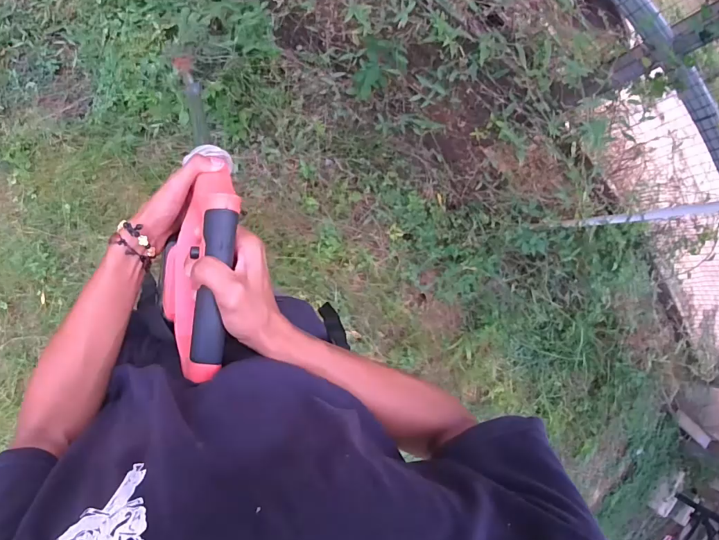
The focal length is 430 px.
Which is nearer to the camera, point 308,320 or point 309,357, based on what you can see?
point 309,357

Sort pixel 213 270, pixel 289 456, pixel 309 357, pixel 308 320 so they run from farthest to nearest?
pixel 308 320 → pixel 309 357 → pixel 213 270 → pixel 289 456

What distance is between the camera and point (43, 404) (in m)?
0.280

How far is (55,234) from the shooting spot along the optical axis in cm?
104.9

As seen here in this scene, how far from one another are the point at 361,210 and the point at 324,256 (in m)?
0.195

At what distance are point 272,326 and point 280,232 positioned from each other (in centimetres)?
97.3

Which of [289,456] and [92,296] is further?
[92,296]

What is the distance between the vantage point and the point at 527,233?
1251 mm

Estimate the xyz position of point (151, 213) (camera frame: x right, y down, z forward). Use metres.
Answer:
(-0.205, -0.056, 0.385)

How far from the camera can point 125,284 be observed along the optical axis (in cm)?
37.2

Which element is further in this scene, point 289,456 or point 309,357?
point 309,357

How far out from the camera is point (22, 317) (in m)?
1.040

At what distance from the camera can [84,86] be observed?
1053 mm

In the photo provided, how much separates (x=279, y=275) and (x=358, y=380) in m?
0.983

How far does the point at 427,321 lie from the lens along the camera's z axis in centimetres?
148.5

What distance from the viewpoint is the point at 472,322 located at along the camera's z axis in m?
1.490

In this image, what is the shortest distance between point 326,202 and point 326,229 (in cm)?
8.8

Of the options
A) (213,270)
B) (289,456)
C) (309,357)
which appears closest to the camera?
(289,456)

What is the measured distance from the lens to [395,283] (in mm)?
1412

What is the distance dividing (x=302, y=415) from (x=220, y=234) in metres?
0.162

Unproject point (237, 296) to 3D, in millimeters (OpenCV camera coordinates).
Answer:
(-93, 21, 318)

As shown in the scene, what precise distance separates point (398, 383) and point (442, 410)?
53 millimetres

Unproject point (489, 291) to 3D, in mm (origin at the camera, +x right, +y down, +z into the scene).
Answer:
(479, 81, 1512)
